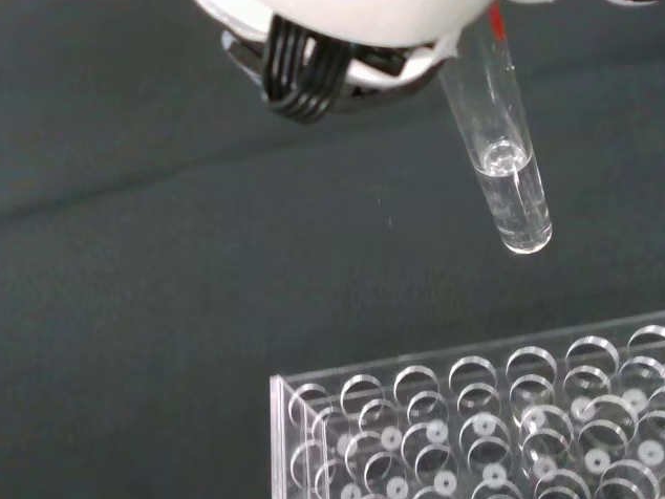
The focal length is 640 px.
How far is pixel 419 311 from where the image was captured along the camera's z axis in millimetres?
370

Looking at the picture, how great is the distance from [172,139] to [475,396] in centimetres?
30.3

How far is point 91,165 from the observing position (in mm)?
508

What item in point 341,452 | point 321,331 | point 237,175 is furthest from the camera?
point 237,175

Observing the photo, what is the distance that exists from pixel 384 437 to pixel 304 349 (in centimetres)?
7.2

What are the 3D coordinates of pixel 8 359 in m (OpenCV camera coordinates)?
(-0.217, 0.074, 0.434)

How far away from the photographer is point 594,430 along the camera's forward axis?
309 mm

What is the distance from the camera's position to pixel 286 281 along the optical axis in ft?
1.33

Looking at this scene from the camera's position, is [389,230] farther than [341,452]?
Yes

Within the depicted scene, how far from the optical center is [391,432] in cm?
33.7

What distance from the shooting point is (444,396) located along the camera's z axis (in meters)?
0.34

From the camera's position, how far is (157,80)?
53.6cm

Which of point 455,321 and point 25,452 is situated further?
point 25,452

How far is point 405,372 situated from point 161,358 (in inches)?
7.08

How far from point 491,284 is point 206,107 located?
269 millimetres

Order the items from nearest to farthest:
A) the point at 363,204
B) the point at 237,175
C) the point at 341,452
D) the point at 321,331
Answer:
the point at 341,452
the point at 321,331
the point at 363,204
the point at 237,175

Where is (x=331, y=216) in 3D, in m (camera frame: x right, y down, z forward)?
(0.000, -0.022, 0.420)

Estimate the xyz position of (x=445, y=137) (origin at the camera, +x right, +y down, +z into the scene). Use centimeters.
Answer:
(7.5, -7.4, 42.7)

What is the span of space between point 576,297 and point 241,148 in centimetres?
25.5

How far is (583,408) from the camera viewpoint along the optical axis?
315mm

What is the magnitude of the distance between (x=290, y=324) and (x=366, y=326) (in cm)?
4.8

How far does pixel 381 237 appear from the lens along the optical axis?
40.1cm

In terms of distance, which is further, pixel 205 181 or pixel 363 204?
pixel 205 181
